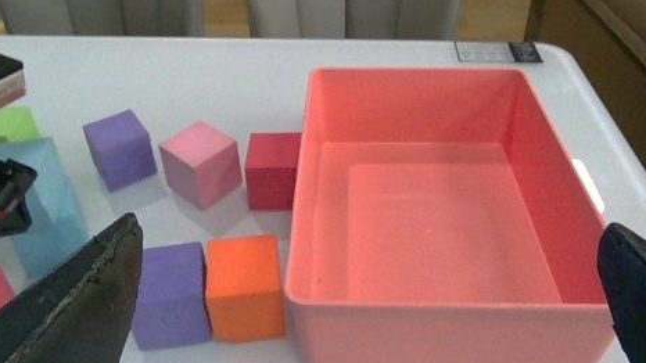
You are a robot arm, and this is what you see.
Operator: In the image from the wrist camera, what shift lines the gripper up on the purple foam cube at x=172, y=316?
Options: 128 millimeters right / 285 millimeters up | 128 millimeters left / 285 millimeters up | 128 millimeters left / 285 millimeters down | 128 millimeters right / 285 millimeters down
Robot: 128 millimeters left / 285 millimeters down
Operator: What's the forward offset of the purple foam cube at x=172, y=316 from the fingertips along the tool axis?
Options: 21 millimeters | 218 millimeters | 46 millimeters | 100 millimeters
Robot: 218 millimeters
